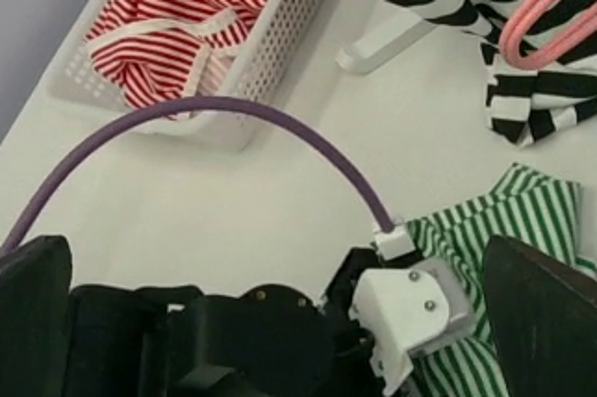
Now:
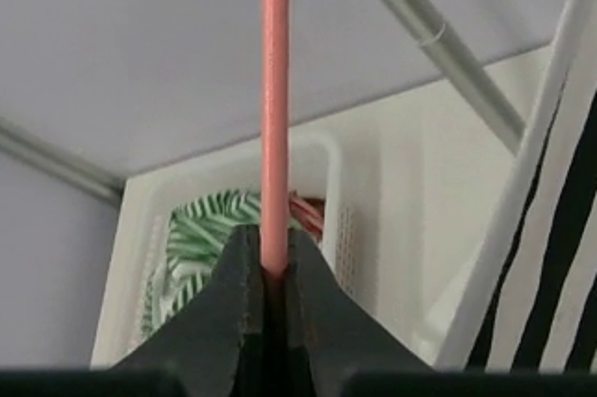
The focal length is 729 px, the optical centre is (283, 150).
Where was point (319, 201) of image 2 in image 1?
out of view
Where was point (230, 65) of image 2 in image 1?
out of view
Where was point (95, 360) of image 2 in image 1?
[72, 43]
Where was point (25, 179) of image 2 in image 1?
out of view
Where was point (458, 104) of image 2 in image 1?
out of view
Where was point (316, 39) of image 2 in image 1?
out of view
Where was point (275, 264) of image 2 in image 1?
on the gripper
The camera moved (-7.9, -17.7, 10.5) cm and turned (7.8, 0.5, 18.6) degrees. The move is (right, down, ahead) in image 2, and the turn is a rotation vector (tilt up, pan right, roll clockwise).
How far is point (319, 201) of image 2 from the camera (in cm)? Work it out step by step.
In image 1: out of view, so can't triangulate
Estimated depth ≈ 71.8 cm
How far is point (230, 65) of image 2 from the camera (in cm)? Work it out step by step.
In image 1: out of view, so can't triangulate
Estimated depth ≈ 76.8 cm
